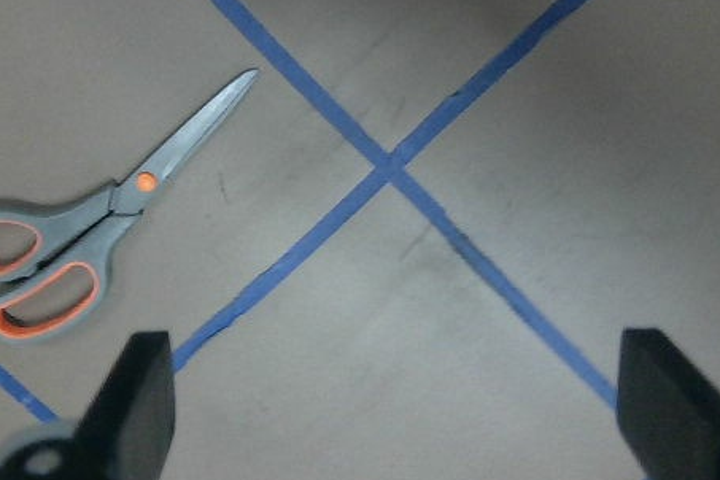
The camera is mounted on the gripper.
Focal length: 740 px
1. Splitting the photo into two halves along a vertical line through the gripper, is the scissors @ [54, 248] found in the right or left part?
left
2. Want the scissors @ [54, 248] closer to the image centre? Push it from which side, left or right?
left
